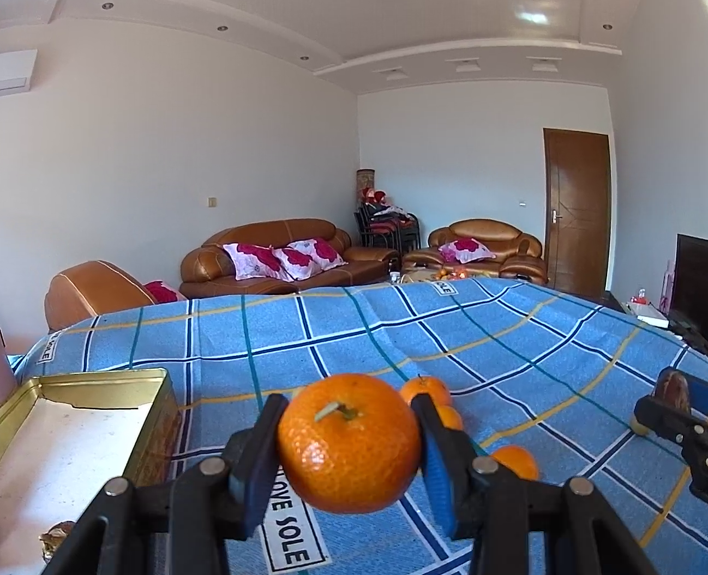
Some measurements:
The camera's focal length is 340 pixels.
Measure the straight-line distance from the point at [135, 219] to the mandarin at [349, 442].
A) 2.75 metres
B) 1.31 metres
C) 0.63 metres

A

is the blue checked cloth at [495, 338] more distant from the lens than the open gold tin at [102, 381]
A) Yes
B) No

A

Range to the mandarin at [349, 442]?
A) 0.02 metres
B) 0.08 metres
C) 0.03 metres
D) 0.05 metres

B

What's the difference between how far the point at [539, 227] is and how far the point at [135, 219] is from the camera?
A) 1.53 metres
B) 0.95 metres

A

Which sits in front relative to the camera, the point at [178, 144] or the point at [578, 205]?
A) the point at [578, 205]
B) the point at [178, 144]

B

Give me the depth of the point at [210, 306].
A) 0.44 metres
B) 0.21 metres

A

